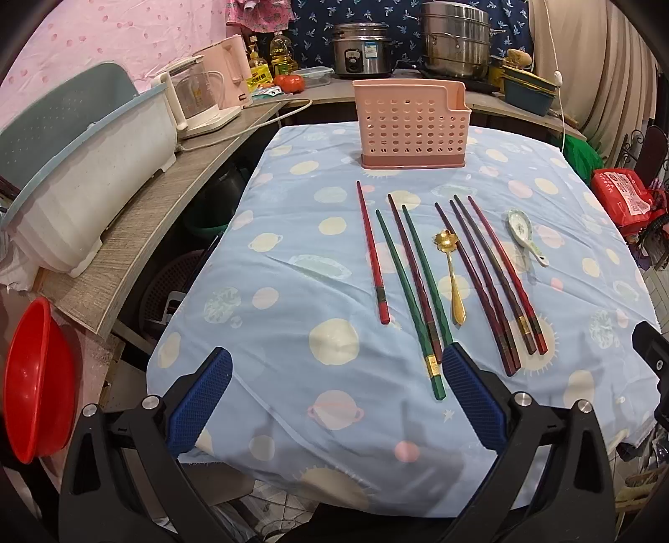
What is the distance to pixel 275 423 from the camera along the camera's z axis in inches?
7.26

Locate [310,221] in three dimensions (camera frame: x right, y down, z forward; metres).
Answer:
(-0.033, -0.066, 0.337)

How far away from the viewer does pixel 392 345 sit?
0.712ft

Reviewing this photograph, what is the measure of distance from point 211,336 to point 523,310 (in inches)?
12.99

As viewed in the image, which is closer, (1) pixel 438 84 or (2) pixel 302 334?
(2) pixel 302 334

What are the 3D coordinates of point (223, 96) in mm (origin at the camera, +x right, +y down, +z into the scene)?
(-322, -504, 564)

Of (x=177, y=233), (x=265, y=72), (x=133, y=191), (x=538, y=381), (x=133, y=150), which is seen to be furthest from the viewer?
(x=265, y=72)

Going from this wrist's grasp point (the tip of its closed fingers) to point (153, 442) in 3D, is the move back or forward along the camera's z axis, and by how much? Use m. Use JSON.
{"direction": "back", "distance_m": 0.086}

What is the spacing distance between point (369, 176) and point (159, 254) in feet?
2.016

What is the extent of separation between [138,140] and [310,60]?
1.136m

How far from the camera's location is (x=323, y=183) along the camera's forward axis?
392mm

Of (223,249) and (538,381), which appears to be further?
(223,249)

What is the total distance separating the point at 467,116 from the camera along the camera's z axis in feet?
1.031

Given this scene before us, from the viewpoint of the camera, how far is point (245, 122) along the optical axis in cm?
51.5

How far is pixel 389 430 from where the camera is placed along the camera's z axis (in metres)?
0.170

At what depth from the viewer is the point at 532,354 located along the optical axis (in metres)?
0.182

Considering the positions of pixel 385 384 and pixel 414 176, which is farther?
pixel 414 176

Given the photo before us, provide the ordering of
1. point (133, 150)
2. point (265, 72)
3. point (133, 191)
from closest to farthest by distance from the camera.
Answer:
point (133, 150), point (133, 191), point (265, 72)

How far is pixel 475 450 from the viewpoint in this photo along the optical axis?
0.473ft

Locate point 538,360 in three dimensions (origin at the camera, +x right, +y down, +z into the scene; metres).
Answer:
(0.194, 0.085, 0.177)

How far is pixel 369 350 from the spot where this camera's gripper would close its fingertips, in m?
0.098

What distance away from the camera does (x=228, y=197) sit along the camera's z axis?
63.3 centimetres

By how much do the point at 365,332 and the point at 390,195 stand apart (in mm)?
207

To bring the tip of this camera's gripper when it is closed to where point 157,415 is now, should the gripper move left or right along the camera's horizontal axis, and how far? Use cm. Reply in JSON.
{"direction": "left", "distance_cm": 5.5}

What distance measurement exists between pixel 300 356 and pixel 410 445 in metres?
0.124

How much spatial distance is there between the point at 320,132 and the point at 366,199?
306 millimetres

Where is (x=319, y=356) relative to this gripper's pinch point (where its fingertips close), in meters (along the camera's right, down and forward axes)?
(-0.014, 0.041, 0.090)
